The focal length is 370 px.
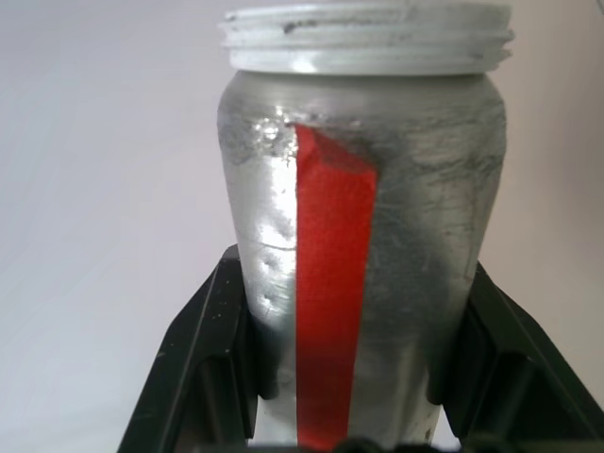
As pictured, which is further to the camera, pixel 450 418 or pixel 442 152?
pixel 450 418

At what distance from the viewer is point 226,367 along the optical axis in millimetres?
60

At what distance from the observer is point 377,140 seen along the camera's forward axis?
5.3 cm

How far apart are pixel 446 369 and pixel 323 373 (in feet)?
0.084

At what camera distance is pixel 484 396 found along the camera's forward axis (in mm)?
64

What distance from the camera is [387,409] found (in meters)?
0.070

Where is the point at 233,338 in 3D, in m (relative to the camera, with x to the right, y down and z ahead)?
(-0.011, 0.018, 0.061)

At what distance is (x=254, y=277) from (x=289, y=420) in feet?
0.108

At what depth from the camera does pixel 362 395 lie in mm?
67

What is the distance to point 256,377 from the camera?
0.243ft

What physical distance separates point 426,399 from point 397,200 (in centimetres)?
4.4

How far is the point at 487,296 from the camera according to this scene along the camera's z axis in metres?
0.070

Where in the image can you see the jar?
(363, 217)

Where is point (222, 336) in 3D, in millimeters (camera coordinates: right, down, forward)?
(-13, 18, 61)

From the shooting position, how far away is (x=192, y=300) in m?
0.070
